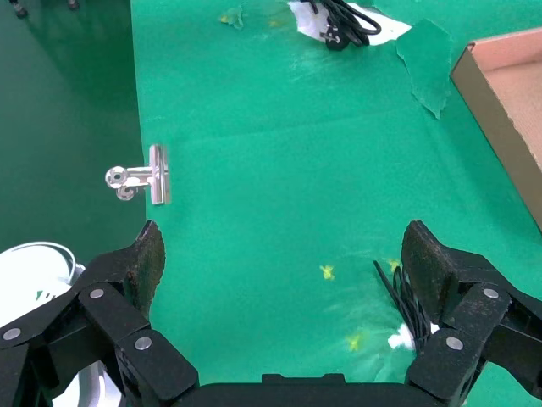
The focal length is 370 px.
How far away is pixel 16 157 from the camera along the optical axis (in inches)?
50.22

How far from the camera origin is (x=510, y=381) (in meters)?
0.324

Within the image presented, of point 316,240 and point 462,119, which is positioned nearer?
point 316,240

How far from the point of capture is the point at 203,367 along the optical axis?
0.322 m

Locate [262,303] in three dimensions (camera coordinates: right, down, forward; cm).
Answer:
(-0.8, 9.4, 34.9)

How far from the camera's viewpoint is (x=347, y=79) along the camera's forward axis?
18.35 inches

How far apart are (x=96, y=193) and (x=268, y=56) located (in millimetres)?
961

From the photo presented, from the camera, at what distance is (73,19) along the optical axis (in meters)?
1.563

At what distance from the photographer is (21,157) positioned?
50.26 inches

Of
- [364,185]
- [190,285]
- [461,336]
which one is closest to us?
[461,336]

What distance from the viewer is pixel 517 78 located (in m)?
0.470

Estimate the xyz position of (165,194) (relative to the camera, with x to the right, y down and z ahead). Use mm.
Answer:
(-113, -9, 390)

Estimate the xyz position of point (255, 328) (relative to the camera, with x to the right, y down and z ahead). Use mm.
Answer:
(-15, 115, 339)

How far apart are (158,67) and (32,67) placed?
1324 millimetres

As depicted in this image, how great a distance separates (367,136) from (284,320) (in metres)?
0.227

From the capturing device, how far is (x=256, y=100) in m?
0.450

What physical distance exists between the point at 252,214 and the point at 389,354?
0.603ft

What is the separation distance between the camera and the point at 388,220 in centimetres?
38.9

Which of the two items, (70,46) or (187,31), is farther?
(70,46)

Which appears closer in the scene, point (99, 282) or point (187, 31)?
point (99, 282)

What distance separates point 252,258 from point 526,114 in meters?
0.367

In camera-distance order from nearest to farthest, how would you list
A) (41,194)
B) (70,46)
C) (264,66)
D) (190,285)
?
(190,285) < (264,66) < (41,194) < (70,46)

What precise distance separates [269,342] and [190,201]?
164mm
